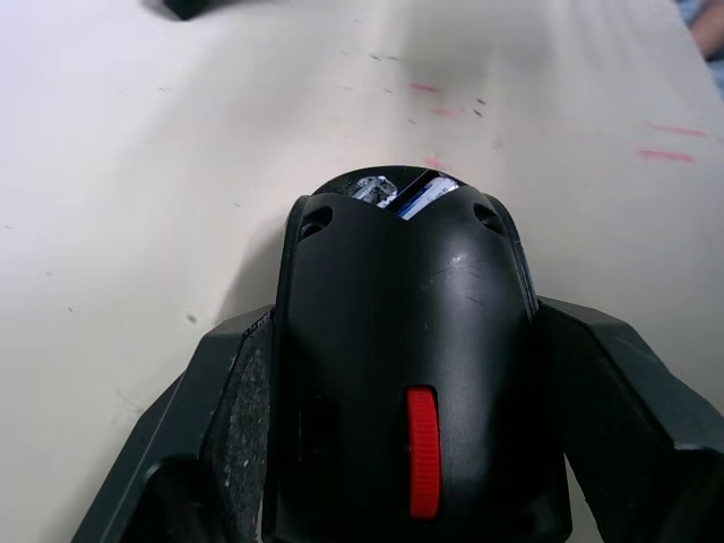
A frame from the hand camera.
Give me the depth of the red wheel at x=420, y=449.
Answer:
69mm
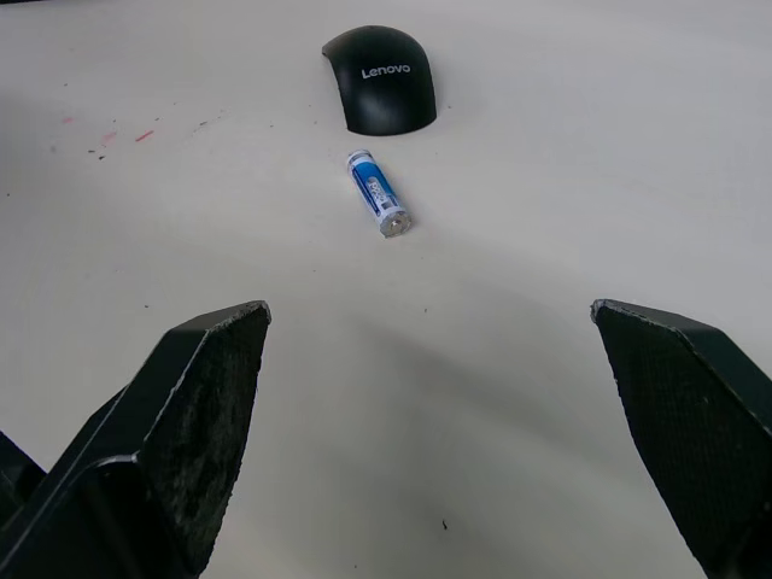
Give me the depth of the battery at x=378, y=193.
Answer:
206mm
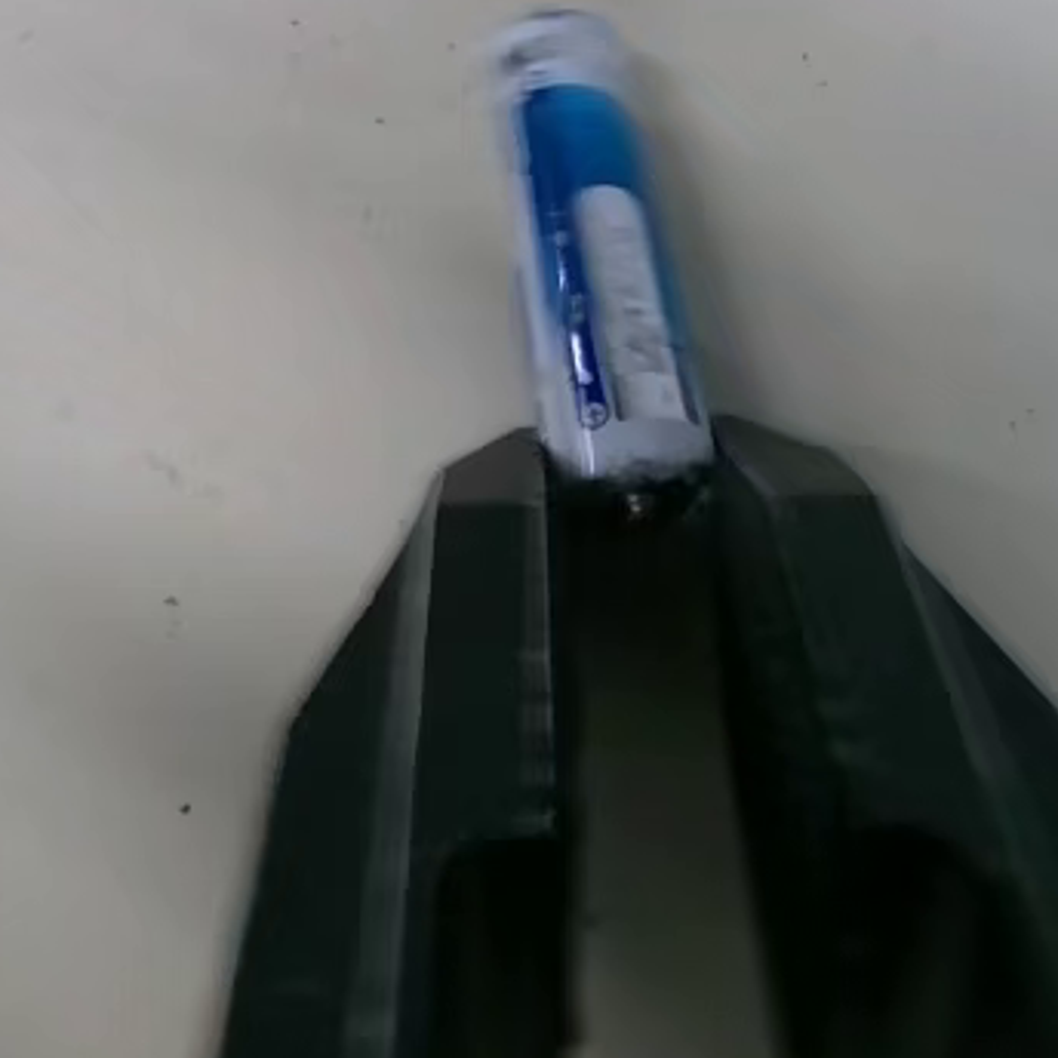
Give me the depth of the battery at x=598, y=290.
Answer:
97mm
